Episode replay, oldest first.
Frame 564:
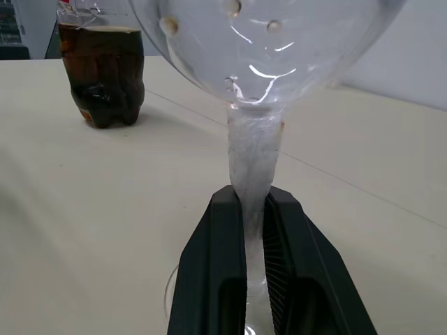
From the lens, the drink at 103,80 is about 25 cm away.
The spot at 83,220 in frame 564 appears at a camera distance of 16 cm.
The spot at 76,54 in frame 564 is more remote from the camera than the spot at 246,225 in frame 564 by 14 cm.
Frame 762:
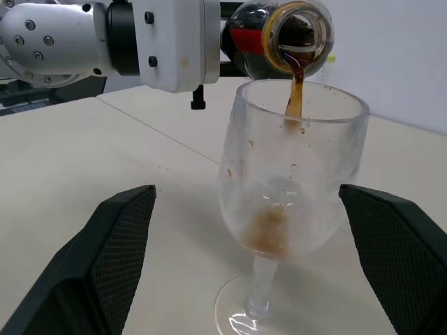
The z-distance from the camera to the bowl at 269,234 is 15 cm.
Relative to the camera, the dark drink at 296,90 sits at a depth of 14 cm.
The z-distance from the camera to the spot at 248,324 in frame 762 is 22 cm.
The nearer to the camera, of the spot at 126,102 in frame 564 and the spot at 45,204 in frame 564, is the spot at 45,204 in frame 564.
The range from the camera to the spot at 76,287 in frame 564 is 12 cm.
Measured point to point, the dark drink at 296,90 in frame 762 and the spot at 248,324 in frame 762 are 18 cm apart.
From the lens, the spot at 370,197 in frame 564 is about 21 cm away.
